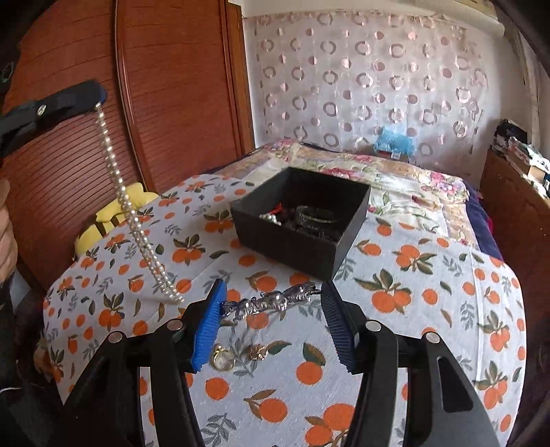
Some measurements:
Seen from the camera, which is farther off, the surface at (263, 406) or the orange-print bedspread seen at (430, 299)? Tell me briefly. The orange-print bedspread seen at (430, 299) is farther.
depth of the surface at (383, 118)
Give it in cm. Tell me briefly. The camera is 155.0 centimetres from the surface at (383, 118).
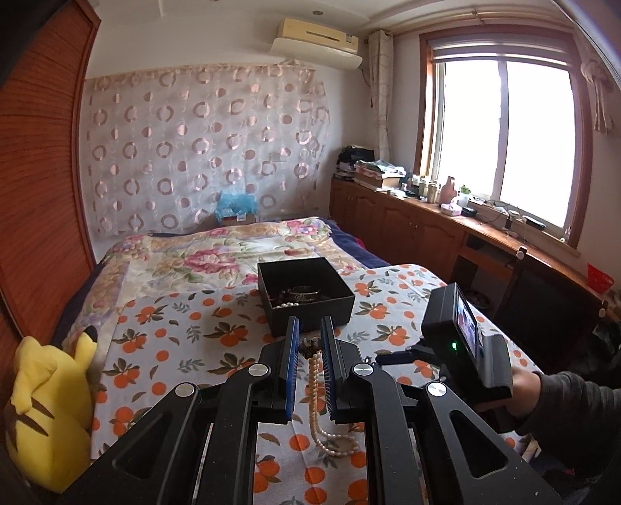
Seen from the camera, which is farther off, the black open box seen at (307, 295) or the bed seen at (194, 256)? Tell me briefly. The bed is farther.
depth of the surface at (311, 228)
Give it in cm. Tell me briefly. The camera is 156.6 centimetres from the surface at (311, 228).
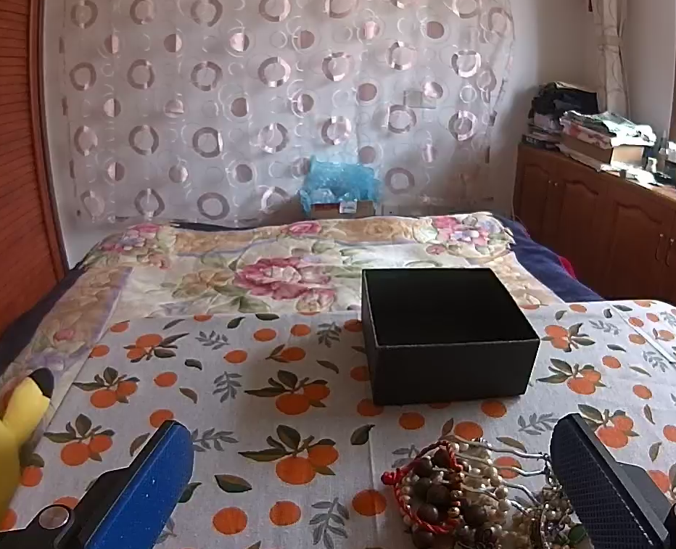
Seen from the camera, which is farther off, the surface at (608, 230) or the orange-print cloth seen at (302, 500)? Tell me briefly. The surface at (608, 230) is farther.
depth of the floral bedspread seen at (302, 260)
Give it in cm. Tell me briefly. The camera is 134.0 centimetres from the floral bedspread seen at (302, 260).
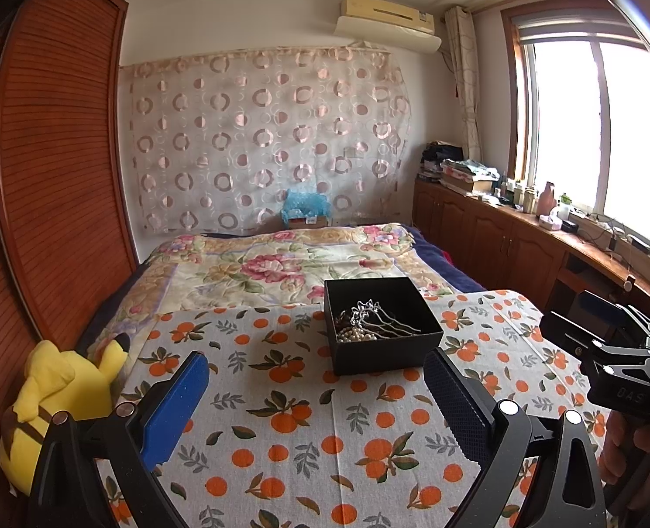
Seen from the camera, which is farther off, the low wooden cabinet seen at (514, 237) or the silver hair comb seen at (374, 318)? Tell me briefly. The low wooden cabinet is farther.
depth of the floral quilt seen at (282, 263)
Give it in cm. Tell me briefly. The camera is 119.8 centimetres from the floral quilt seen at (282, 263).
